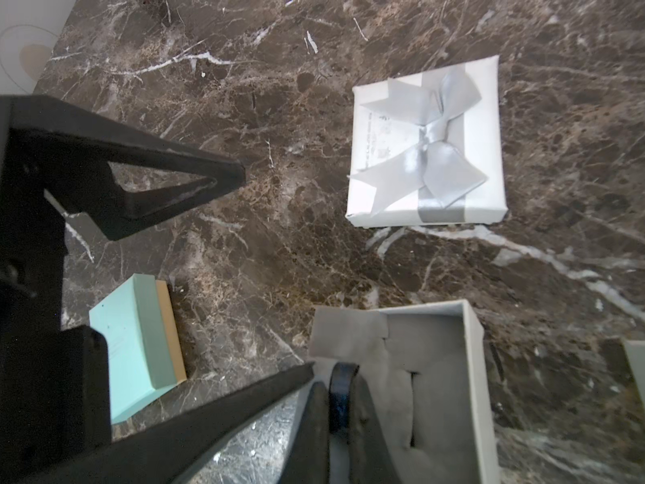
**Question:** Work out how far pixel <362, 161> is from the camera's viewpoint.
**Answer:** 14 centimetres

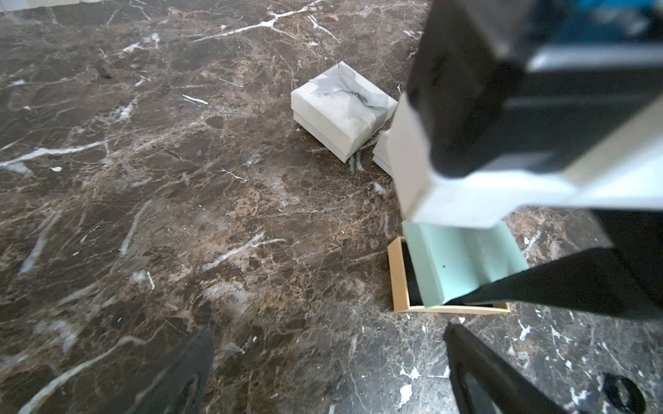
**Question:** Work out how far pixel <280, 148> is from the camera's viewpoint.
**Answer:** 22 centimetres

